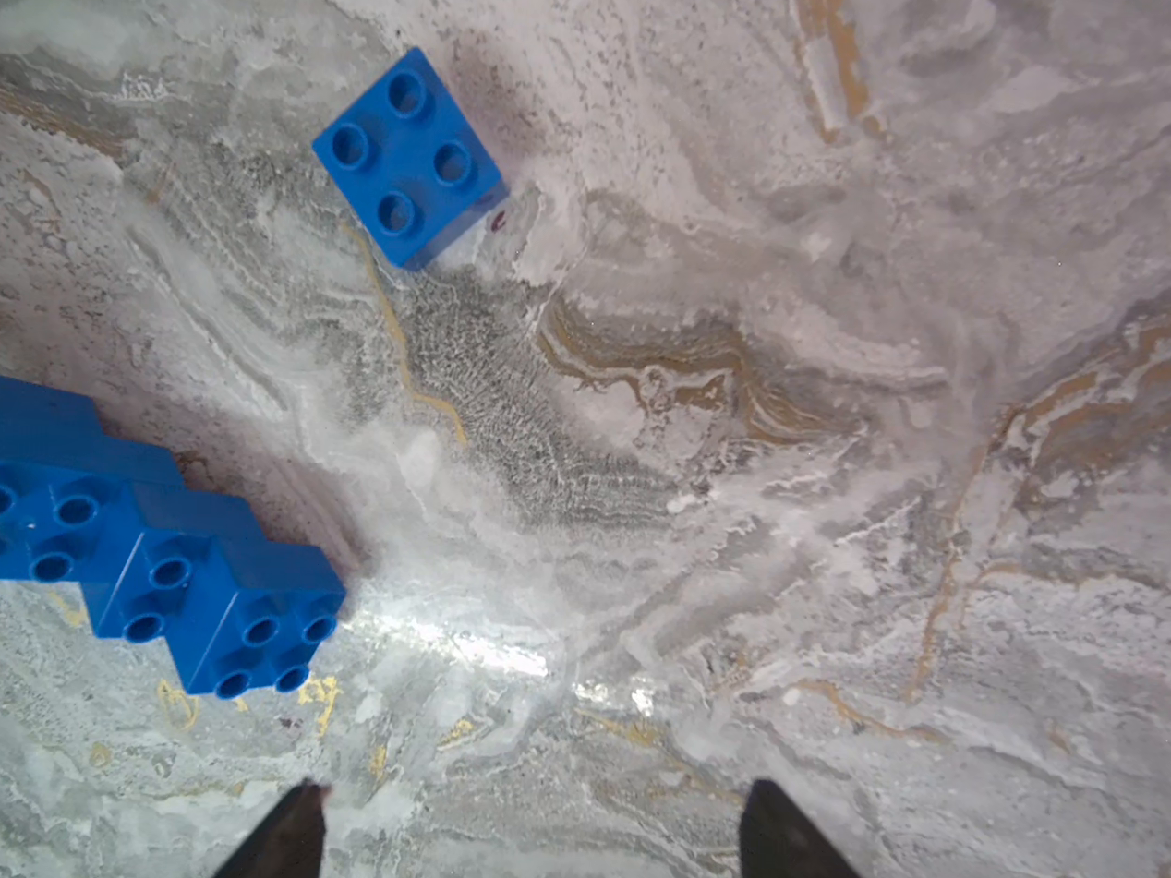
Question: Looking at the small blue brick @ [402, 151], how wide is it? Reply in plain English.
Answer: Maybe 3.2 cm.

Question: How far away from the viewer does the small blue brick @ [402, 151] sit? Reply in plain English.
Answer: About 14.0 cm from the camera.

